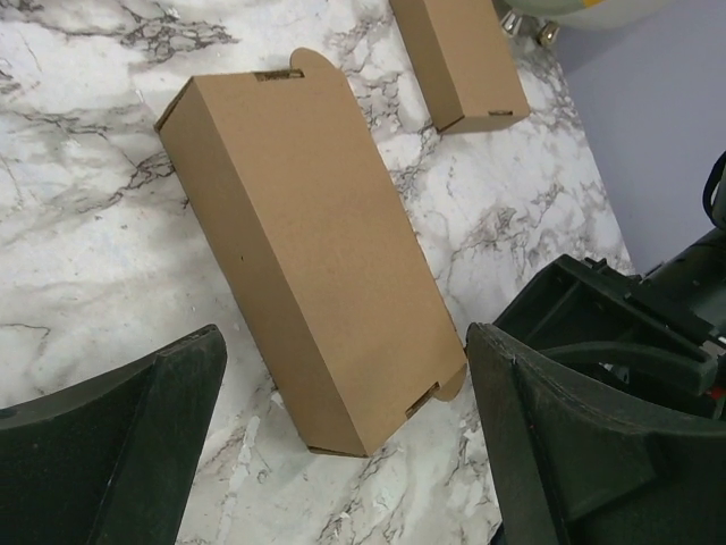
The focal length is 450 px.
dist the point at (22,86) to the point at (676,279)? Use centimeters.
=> Around 34.1 cm.
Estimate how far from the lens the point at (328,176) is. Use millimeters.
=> Maybe 218 mm.
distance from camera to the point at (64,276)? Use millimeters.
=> Somewhere near 180 mm.
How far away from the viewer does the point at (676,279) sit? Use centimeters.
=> About 25.4 cm.
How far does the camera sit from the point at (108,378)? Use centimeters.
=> That's 9.5 cm.
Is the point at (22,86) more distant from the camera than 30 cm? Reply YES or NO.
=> NO.
